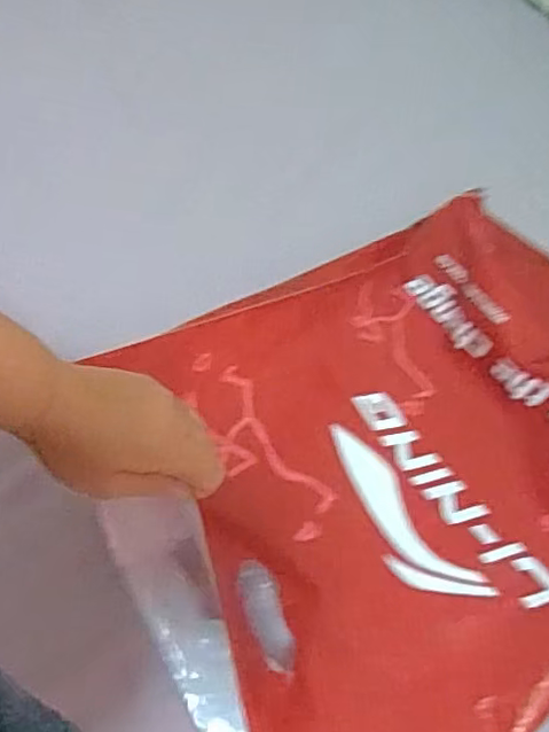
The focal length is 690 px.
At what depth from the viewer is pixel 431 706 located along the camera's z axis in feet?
1.57

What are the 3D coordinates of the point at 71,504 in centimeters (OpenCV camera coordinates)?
(-16.1, 10.8, 54.5)

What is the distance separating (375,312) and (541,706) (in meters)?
0.34

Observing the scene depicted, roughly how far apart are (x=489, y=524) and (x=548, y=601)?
6.8cm

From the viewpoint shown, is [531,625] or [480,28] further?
[480,28]

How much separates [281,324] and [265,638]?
0.818 ft

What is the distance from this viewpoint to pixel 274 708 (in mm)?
443

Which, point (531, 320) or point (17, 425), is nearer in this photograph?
point (17, 425)

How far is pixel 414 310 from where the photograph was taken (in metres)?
0.66

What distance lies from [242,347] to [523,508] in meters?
0.25

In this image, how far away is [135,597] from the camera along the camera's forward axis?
21.09 inches

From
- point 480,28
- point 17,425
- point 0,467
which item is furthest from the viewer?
point 480,28

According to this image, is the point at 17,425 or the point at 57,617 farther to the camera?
the point at 57,617

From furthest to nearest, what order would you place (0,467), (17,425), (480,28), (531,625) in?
(480,28) > (0,467) > (531,625) > (17,425)

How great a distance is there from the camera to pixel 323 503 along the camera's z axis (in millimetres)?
548

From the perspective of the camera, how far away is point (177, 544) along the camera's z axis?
1.801ft

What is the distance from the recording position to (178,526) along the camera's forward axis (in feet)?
1.81

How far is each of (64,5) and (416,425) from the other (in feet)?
2.48

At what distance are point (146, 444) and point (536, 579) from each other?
0.31 m

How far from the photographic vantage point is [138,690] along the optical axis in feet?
1.71

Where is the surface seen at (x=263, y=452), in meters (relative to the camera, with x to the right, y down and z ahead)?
(-0.009, 0.067, 0.539)

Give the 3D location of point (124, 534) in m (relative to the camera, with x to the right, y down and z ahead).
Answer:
(-0.117, 0.130, 0.541)

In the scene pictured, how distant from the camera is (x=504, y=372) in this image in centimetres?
57.9
